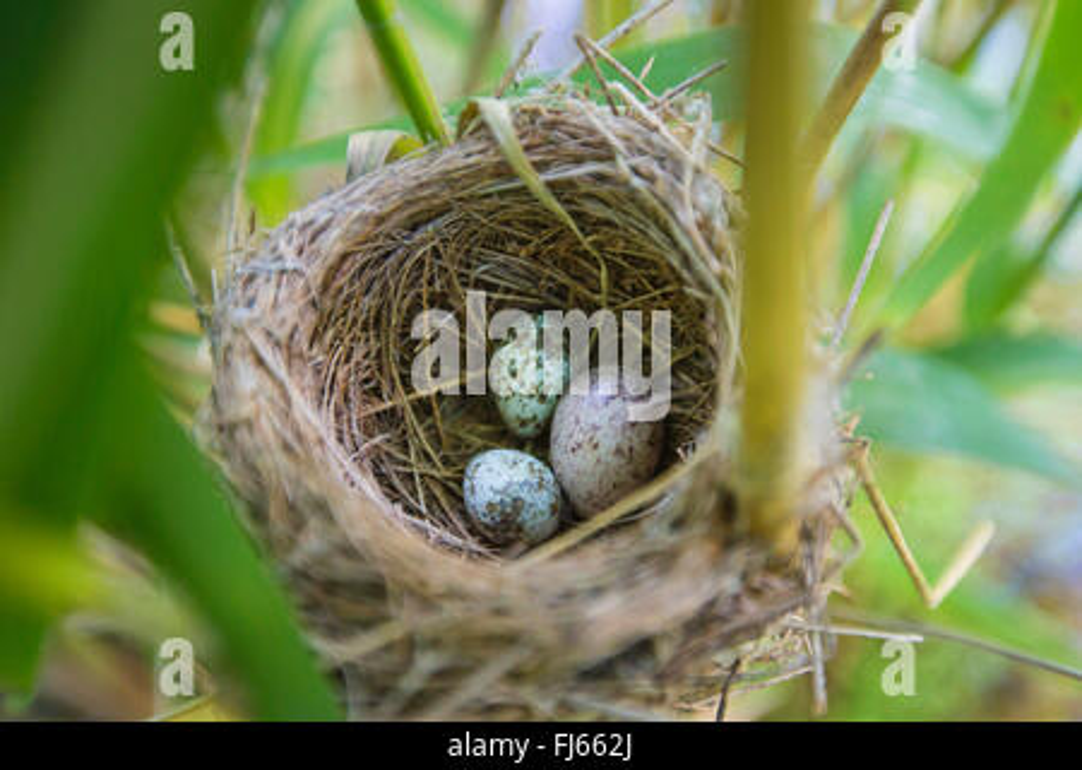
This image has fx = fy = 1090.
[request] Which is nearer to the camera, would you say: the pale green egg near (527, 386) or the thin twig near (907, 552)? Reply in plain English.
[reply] Comparing how far the pale green egg near (527, 386) and the thin twig near (907, 552) are from the camera, the nearer is the thin twig.
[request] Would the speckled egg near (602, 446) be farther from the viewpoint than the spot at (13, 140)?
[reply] Yes
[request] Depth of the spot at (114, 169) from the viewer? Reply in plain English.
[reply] Along the camera's viewing axis, the spot at (114, 169) is 3 inches out.
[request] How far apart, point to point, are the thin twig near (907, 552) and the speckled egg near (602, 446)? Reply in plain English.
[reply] The distance from the thin twig near (907, 552) to the speckled egg near (602, 446) is 2 inches.
